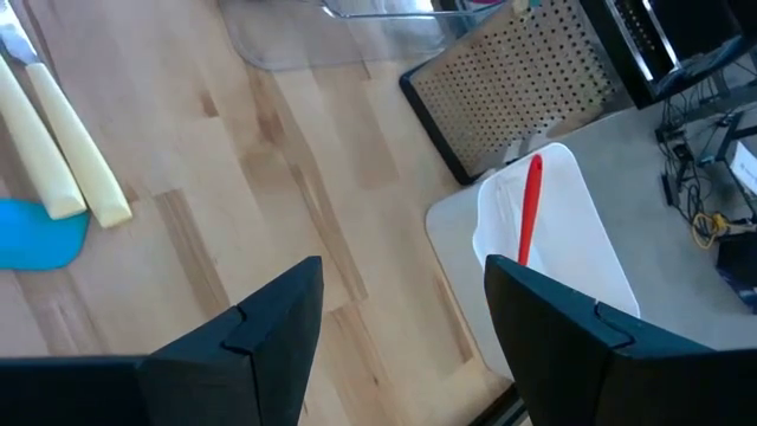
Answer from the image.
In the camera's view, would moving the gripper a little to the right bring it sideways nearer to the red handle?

yes

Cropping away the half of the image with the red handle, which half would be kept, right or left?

left

